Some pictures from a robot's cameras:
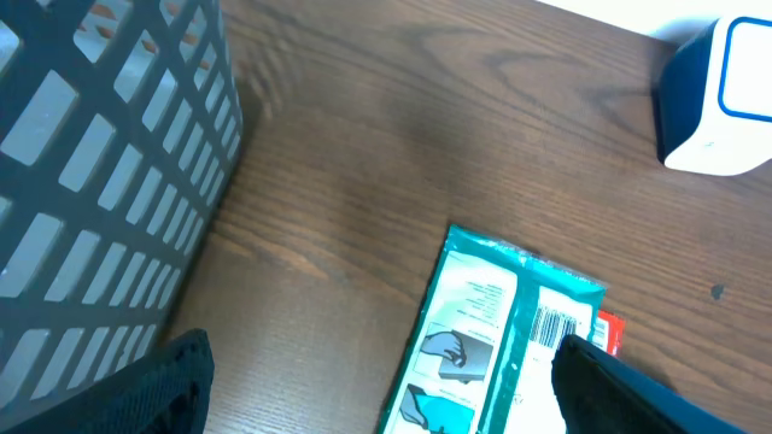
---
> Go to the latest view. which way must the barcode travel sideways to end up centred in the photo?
left
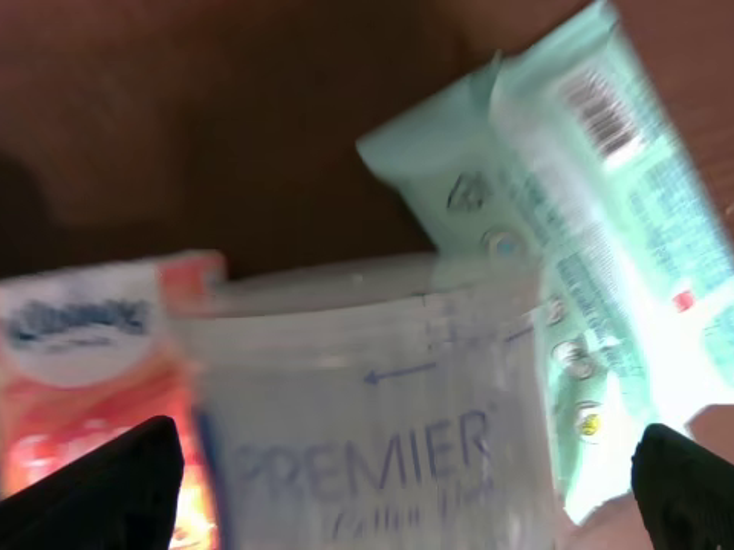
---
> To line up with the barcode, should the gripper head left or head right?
right
